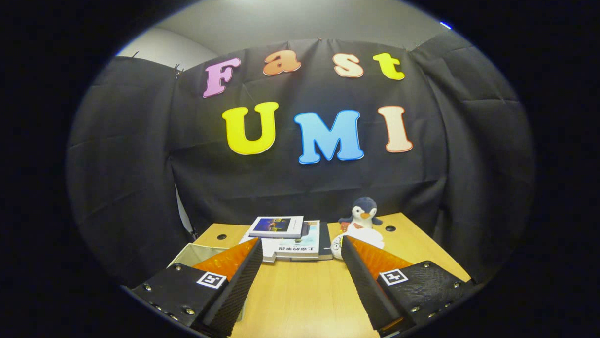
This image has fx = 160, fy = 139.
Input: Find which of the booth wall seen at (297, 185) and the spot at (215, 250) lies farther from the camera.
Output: booth wall seen at (297, 185)
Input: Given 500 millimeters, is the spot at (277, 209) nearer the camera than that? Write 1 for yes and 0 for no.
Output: 0
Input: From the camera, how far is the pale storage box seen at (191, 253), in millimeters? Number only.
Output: 393
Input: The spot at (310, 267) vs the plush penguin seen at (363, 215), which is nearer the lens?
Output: spot at (310, 267)
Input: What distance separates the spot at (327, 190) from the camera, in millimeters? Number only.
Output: 869
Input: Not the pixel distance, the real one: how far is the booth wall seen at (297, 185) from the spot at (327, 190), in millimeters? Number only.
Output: 165
